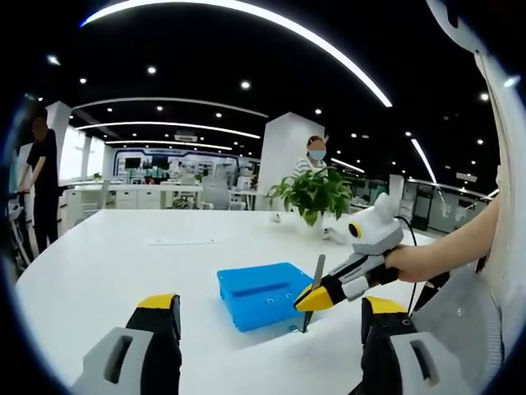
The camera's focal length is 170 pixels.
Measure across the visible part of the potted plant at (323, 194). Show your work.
Actual size ≈ 34.2 cm
Endpoints: (285, 206), (350, 187)
Size in pixels = √((350 − 285)² + (206 − 187)²) = 68 px
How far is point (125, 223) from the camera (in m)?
0.576
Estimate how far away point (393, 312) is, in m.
0.072
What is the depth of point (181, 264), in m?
0.392
